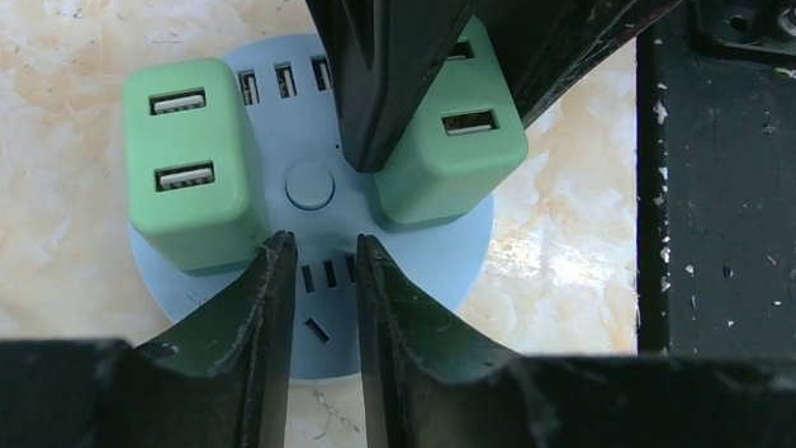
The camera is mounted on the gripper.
<question>For a narrow frame that holds only half the photo, right or left, which half should go in so the green block-shaped plastic plug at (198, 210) is excluded?</question>
<answer>Right</answer>
<question>On which side should I place a label so it sits over the green block-shaped plastic plug, right or left?</question>
<answer>Left</answer>
